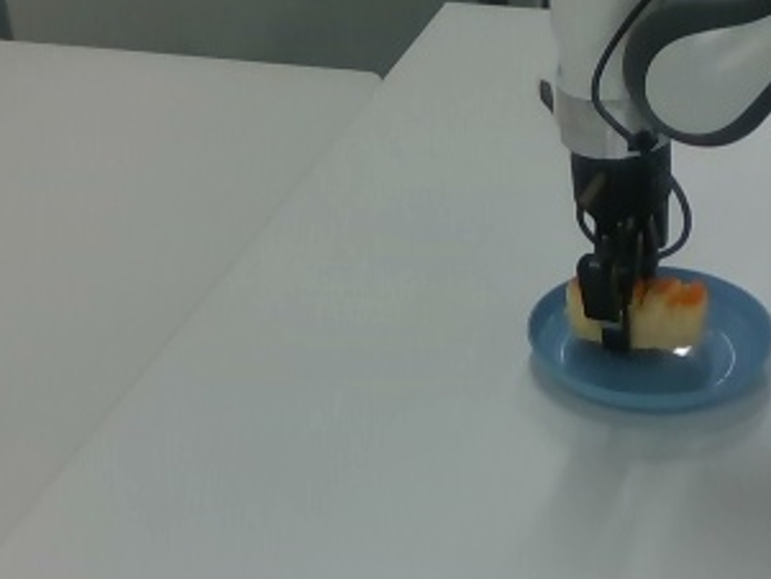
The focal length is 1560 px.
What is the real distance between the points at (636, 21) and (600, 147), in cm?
9.8
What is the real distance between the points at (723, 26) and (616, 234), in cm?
24.2
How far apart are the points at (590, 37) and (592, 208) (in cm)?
14.3
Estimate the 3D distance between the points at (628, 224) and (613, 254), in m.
0.03
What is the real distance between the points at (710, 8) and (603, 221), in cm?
23.9
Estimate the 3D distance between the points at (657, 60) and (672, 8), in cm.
3.2
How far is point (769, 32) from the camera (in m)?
0.95
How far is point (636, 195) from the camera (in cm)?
115.8
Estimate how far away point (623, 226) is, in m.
1.18
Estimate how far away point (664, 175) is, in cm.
116.5
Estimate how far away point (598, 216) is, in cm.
117.7
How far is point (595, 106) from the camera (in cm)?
111.1
